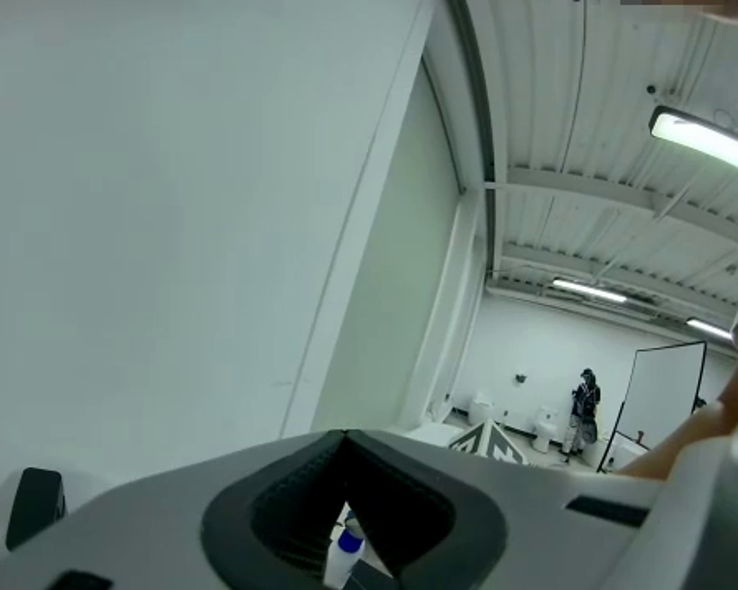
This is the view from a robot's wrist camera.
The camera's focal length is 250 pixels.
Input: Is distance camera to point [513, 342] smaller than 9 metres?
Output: Yep.
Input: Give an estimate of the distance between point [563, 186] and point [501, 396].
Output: 3.91 metres.
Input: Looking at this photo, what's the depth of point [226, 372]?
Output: 0.30 metres.
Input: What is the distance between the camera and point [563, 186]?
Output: 1.89 metres.
